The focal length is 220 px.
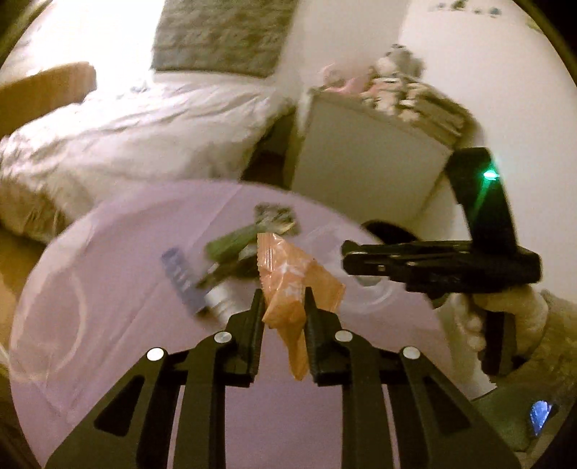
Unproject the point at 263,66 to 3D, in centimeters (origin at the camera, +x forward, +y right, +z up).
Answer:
(142.7, -17.5, 144.8)

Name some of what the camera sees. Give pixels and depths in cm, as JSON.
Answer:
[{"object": "round lilac table", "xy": [108, 289], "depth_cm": 18.5}, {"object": "crinkled orange plastic wrapper", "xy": [296, 285], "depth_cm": 12.3}]

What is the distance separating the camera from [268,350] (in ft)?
0.639

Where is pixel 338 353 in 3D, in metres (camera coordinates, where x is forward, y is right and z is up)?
(0.075, 0.020, -0.042)

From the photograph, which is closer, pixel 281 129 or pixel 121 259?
pixel 121 259

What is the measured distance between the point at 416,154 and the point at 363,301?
0.713 m

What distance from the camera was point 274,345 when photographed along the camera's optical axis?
0.658 ft

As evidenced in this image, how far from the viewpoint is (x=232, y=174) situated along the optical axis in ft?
2.752

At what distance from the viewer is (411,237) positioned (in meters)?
0.567

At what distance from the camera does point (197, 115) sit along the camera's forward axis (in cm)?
112.4

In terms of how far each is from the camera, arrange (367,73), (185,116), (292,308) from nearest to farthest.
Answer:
(292,308), (185,116), (367,73)

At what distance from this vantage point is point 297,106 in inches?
64.95

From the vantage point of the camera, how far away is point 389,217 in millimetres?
904

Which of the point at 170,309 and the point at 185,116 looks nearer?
the point at 170,309

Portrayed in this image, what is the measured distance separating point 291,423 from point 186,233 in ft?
0.832

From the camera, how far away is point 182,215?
0.985 feet

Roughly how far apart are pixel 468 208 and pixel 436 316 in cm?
22.2

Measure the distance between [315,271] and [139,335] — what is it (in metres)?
0.175
